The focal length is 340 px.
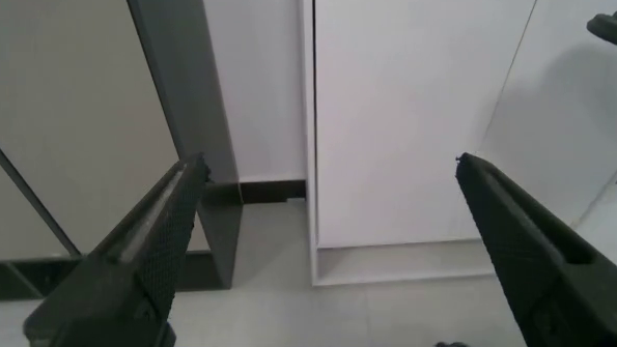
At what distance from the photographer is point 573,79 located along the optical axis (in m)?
0.434

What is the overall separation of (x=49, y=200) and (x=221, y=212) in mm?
273

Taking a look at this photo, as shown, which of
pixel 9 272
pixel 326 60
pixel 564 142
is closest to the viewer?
pixel 326 60

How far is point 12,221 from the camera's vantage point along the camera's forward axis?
20.50 inches

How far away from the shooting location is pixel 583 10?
38.2cm

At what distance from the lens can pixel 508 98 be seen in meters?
0.443

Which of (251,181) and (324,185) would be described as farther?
(251,181)

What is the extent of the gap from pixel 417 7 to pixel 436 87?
0.337ft

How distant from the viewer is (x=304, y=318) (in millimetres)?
652

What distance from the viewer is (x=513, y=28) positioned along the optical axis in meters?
0.386

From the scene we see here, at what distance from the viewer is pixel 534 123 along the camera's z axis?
472mm

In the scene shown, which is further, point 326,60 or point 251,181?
point 251,181

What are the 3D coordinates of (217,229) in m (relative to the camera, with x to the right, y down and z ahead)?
(-0.168, 0.102, 0.611)

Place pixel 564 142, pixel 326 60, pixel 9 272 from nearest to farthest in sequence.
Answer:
pixel 326 60, pixel 564 142, pixel 9 272

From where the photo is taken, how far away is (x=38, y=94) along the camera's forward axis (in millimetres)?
394

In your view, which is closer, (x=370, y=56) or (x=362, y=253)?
(x=370, y=56)

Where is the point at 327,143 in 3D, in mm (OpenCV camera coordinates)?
(24, -41, 468)

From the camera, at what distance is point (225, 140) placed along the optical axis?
706mm

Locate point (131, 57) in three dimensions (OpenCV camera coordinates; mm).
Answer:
(-199, -130, 373)

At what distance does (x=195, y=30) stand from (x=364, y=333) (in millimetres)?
607

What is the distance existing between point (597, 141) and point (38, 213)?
0.869m

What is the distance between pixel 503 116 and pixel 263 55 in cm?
42.4

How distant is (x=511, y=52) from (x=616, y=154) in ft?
0.948
